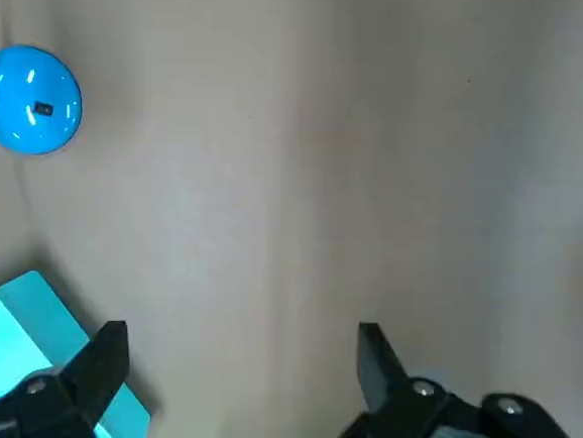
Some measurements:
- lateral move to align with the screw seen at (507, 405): right by 2.5 inches
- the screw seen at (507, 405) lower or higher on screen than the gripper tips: lower
